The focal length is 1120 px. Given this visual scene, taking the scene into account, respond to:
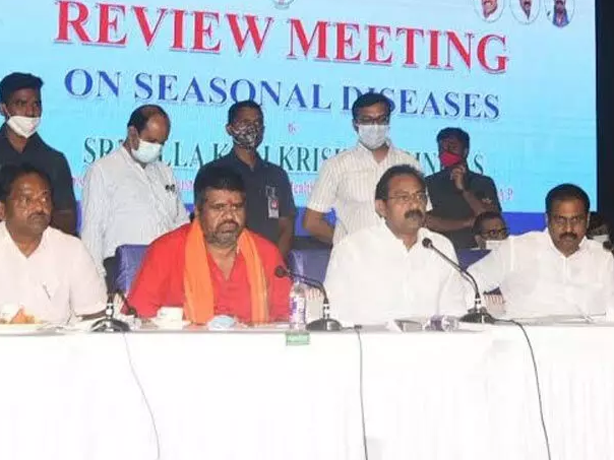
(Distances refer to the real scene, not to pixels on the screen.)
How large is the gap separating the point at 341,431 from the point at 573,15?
181 inches

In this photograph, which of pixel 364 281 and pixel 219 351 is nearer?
pixel 219 351

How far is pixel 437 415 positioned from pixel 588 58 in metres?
4.40

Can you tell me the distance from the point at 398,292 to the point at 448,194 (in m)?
2.17

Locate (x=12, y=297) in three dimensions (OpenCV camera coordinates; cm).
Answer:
(-95, 22, 357)

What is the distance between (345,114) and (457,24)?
873 millimetres

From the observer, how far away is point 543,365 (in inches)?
116

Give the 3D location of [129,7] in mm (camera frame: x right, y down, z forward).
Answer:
(-924, -1160, 5791)

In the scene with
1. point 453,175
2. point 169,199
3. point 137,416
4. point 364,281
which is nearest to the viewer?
point 137,416

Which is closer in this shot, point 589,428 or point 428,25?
point 589,428

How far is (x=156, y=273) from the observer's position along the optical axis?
12.0 ft

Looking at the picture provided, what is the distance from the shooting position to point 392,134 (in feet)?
20.4

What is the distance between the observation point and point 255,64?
6.00m

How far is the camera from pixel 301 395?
273 centimetres

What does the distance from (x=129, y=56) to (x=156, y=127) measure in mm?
1096

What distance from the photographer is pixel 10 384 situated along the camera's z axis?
249 cm

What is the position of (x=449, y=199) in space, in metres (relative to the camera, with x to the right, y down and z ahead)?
(0.74, -0.16, 5.87)

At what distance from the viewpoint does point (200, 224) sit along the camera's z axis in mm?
3724

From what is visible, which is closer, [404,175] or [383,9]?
[404,175]

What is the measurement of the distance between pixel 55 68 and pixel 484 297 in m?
2.73

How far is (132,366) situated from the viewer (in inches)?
102

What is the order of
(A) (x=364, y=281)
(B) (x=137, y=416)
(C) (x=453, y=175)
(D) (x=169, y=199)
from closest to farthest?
(B) (x=137, y=416)
(A) (x=364, y=281)
(D) (x=169, y=199)
(C) (x=453, y=175)

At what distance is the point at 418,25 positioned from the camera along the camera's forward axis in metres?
6.32
